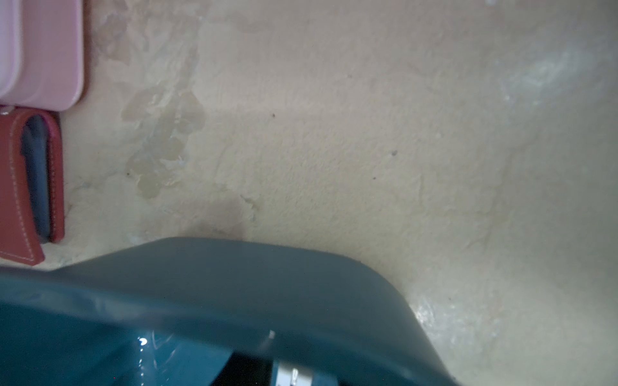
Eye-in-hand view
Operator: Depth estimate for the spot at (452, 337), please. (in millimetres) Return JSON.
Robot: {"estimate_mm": 92}
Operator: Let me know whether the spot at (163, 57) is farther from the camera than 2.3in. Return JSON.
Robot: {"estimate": true}
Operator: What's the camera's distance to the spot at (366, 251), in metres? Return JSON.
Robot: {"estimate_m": 0.09}
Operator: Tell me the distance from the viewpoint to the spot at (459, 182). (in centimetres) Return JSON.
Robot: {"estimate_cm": 9}
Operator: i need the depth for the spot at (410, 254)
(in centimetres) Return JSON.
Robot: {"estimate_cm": 9}
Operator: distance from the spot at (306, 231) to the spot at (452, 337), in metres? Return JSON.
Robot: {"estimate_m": 0.07}
